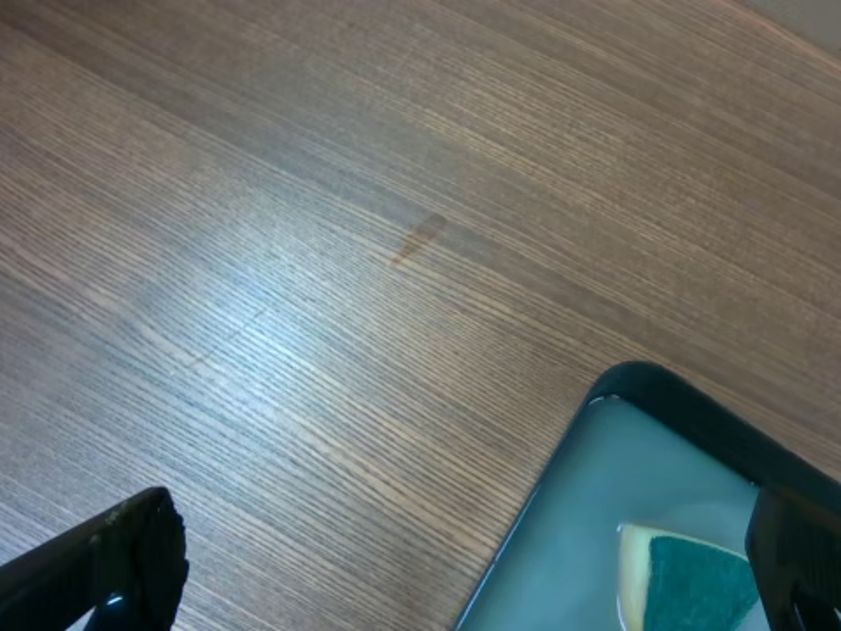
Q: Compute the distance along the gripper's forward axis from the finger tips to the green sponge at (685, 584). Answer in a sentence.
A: The forward offset of the green sponge at (685, 584) from the gripper's fingertips along the gripper's axis is 85 millimetres.
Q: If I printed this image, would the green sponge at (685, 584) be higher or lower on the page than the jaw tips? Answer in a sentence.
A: In the image, the green sponge at (685, 584) appears lower than the jaw tips.
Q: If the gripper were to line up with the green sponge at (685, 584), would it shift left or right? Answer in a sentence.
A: To reach the green sponge at (685, 584), the hand has to go right.
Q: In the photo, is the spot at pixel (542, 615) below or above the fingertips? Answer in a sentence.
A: In the photo, the spot at pixel (542, 615) is below the fingertips.
